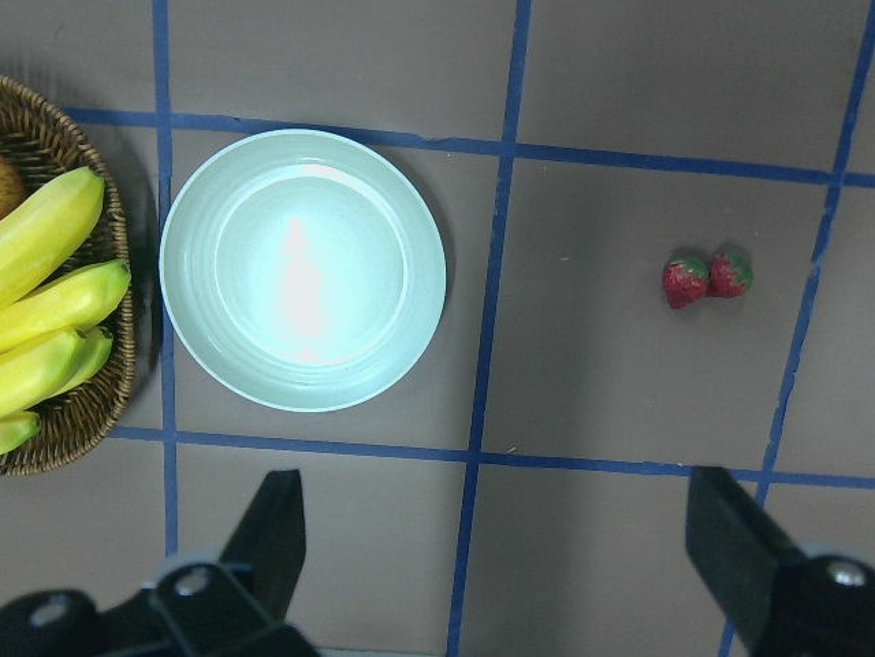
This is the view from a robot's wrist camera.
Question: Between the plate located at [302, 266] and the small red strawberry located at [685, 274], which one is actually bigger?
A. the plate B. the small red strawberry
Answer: A.

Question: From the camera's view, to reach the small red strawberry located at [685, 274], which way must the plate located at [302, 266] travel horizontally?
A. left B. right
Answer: B.

